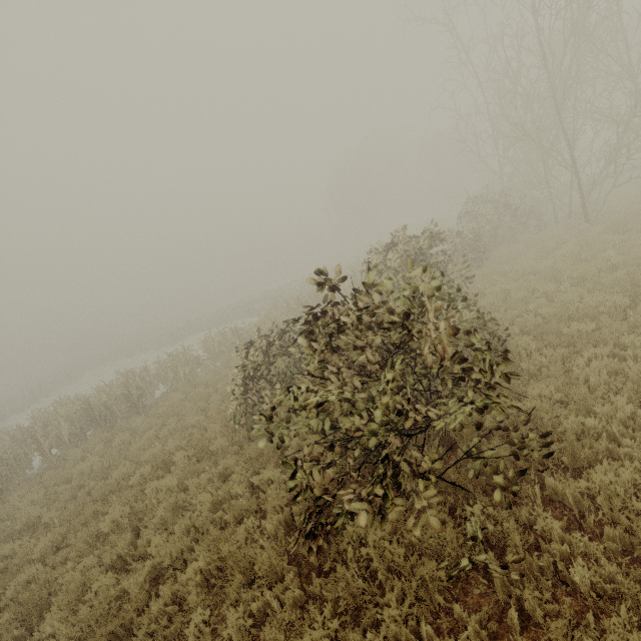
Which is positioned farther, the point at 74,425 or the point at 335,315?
the point at 74,425

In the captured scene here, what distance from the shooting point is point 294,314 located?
2098cm

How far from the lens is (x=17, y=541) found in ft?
25.6

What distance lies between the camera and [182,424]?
1126cm

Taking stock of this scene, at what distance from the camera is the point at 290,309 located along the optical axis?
824 inches

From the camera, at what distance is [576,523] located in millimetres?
3930

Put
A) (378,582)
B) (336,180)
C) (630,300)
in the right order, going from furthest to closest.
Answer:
1. (336,180)
2. (630,300)
3. (378,582)

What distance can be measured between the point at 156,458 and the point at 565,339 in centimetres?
1060

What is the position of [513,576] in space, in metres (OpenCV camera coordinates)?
(1.79, 2.38, 2.97)

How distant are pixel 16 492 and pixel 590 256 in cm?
2091

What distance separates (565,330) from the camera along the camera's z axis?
6980 millimetres

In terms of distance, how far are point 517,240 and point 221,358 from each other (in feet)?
56.5

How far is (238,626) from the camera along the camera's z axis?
163 inches

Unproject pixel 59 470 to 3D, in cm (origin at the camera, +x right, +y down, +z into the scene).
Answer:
(-972, 558, 1194)

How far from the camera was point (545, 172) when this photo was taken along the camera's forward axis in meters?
16.3

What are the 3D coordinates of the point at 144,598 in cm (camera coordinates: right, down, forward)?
(-288, 455, 525)

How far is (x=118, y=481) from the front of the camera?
353 inches

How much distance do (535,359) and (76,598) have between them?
34.0 feet

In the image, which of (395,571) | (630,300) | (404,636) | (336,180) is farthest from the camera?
(336,180)

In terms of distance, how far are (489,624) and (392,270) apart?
7.90 meters

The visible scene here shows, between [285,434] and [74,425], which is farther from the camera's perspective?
[74,425]
